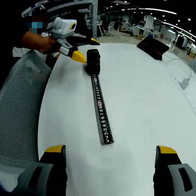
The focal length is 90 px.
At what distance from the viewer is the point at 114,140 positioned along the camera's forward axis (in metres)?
0.17

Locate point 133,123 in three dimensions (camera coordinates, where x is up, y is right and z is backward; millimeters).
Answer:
(-63, 86, -193)

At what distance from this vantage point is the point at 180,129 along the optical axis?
0.520 ft

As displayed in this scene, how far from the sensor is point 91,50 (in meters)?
0.28

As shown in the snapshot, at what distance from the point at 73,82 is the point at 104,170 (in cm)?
28.3

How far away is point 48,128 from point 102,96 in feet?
0.59

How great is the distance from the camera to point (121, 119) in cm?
20.3

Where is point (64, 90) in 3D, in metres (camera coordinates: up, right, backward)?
(0.025, -0.114, -0.280)

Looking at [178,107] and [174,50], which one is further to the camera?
[174,50]

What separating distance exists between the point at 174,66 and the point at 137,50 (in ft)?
0.87

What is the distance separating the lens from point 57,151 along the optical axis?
0.09 metres

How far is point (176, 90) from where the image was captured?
246 mm

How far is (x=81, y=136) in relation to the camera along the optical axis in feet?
0.61

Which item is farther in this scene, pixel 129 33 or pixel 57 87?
pixel 129 33

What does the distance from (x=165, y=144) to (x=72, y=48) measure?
36.1 centimetres

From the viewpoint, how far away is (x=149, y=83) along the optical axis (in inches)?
10.62

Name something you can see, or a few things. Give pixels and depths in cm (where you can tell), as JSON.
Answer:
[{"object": "case", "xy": [93, 59], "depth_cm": 28.5}, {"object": "grey mesh chair", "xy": [12, 122]}]

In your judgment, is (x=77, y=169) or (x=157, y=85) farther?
(x=157, y=85)
